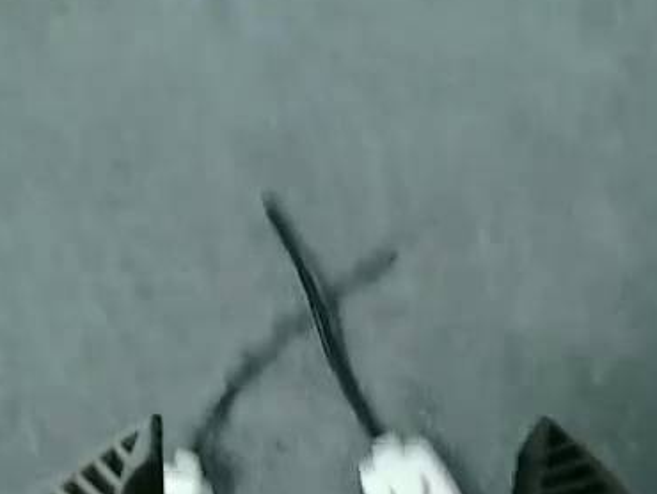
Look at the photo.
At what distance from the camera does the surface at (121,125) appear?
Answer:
About 0.394 m.
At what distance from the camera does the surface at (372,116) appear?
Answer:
About 0.377 m.
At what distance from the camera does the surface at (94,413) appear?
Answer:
About 0.322 m.
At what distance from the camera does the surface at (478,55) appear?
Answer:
About 0.387 m.
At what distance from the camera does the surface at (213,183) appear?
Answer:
About 0.370 m.
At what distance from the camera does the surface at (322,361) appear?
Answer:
About 0.322 m.
